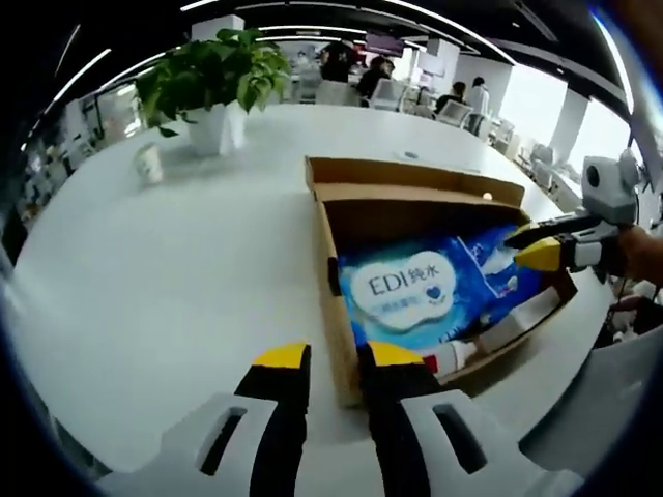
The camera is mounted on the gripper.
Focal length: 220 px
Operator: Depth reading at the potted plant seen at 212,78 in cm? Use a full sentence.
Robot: From the viewpoint of this photo, the potted plant seen at 212,78 is 26.6 cm away.
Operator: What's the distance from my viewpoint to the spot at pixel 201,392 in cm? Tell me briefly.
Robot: The spot at pixel 201,392 sits 13.4 cm from the camera.
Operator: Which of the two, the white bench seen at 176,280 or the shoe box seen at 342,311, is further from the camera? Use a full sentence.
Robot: Of the white bench seen at 176,280 and the shoe box seen at 342,311, the more distant from the viewpoint is the white bench.
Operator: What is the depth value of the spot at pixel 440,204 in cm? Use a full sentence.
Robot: The camera is separated from the spot at pixel 440,204 by 20.7 cm.
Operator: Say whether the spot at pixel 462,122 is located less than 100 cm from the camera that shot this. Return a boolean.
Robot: False
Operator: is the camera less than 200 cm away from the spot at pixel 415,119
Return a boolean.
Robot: True
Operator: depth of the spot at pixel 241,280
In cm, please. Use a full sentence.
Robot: Along the camera's viewing axis, the spot at pixel 241,280 is 22.2 cm out.
